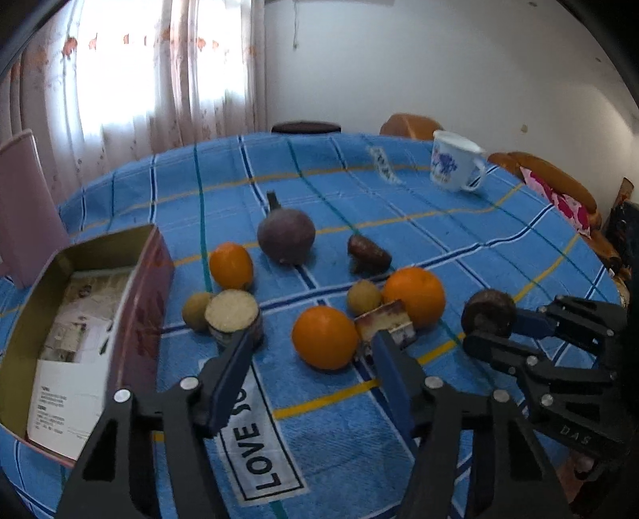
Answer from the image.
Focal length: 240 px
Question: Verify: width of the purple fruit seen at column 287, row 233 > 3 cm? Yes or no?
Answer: Yes

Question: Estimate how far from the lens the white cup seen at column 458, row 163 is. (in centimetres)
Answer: 33.9 cm

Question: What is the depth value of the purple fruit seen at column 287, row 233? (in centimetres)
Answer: 18.9 cm

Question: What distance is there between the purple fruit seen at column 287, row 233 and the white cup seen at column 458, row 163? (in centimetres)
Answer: 35.1 cm

